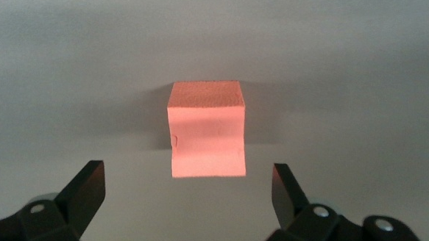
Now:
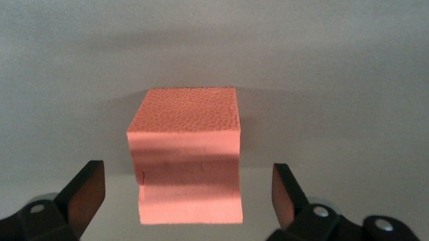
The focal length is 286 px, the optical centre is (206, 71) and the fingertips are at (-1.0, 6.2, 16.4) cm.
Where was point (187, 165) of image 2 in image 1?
[208, 131]
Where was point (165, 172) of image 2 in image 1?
[192, 136]
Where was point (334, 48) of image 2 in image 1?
[315, 50]
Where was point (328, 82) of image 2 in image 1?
[309, 77]
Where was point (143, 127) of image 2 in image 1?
[178, 104]
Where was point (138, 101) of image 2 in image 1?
[167, 90]
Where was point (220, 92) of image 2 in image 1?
[228, 84]
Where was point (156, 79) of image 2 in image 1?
[180, 75]
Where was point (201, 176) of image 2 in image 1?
[217, 139]
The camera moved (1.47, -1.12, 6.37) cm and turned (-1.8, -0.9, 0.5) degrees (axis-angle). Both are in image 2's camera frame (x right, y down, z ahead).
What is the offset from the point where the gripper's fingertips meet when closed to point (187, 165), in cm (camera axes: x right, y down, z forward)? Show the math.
Match in image 1: (208, 131)
Lens distortion: small
With the camera's turn undone = (208, 131) rotated by (1.8, 0.9, -0.5) degrees = (213, 122)
Shift in y = 122 − 165 = -43 px
Pixels from centre = 122 − 71 = 51 px
Depth = (focal length × move down − pixels from centre × move ahead) / shift = (286 × (-1.12) − 51 × 6.37) / (-43) = (-320.32 − 324.87) / (-43) = -645.19 / (-43) = 15.0 cm
Right of the camera = (x − centre x) × depth / focal length = (187 − 206) × 15.0 / 286 = -1.0 cm
Down from the camera = (y − centre y) × depth / focal length = (165 − 71) × 15.0 / 286 = 4.9 cm
From the fingertips = (right, down, depth) − fingertips = (-1.0, 4.9, 15.0) − (-1.0, 6.2, 16.4) = (0.0, -1.3, -1.4) cm
Between the fingers? maybe
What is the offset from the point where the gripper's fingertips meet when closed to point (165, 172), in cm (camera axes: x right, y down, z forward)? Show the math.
Match in image 1: (192, 136)
Lens distortion: small
With the camera's turn undone = (192, 136) rotated by (1.8, 0.9, -0.5) degrees = (197, 127)
Shift in y = 127 − 172 = -45 px
Pixels from centre = 127 − 71 = 56 px
Depth = (focal length × move down − pixels from centre × move ahead) / shift = (286 × (-1.12) − 56 × 6.37) / (-45) = (-320.32 − 356.72) / (-45) = -677.04 / (-45) = 15.0 cm
Right of the camera = (x − centre x) × depth / focal length = (165 − 206) × 15.0 / 286 = -2.2 cm
Down from the camera = (y − centre y) × depth / focal length = (172 − 71) × 15.0 / 286 = 5.3 cm
From the fingertips = (right, down, depth) − fingertips = (-2.2, 5.3, 15.0) − (-1.0, 6.2, 16.4) = (-1.2, -0.9, -1.4) cm
Between the fingers? maybe
